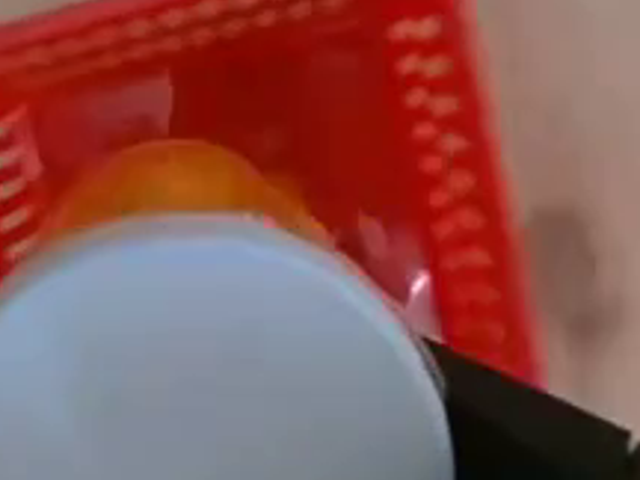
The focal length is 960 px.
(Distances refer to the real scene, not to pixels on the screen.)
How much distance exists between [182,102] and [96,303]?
5.64 inches

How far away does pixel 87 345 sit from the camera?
3.13 inches

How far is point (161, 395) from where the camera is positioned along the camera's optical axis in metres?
0.08

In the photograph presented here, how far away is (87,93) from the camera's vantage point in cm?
21.6

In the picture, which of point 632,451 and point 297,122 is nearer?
point 632,451

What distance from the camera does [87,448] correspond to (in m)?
0.08

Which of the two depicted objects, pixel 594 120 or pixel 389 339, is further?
pixel 594 120

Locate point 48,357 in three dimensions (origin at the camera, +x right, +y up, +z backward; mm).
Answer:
(-23, -10, -79)

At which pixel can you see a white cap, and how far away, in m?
[185,460], 0.083 m

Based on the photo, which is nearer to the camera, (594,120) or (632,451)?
(632,451)

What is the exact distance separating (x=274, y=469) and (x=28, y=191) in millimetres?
153

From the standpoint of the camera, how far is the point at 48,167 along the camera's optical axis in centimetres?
22.2

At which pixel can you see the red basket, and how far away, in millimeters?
[161, 105], 217 millimeters

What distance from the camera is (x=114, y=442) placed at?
0.267 feet

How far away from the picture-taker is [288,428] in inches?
3.28

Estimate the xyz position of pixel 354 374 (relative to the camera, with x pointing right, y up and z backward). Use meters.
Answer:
(0.002, -0.011, -0.083)

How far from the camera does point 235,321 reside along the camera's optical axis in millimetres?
81
